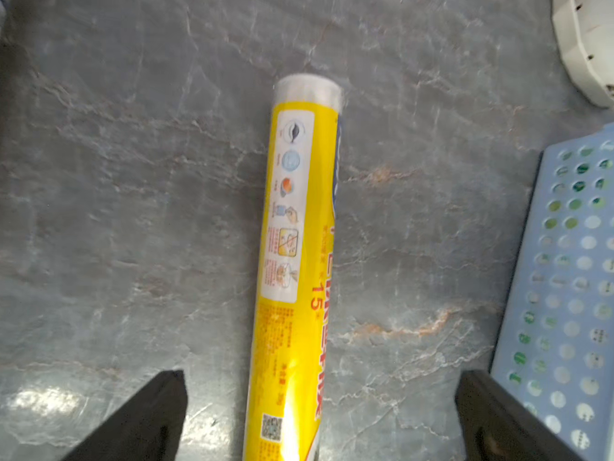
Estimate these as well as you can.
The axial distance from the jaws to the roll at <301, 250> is 6.6 cm.
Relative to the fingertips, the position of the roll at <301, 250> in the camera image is higher.
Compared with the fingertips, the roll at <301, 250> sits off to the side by 0.6 cm to the left.
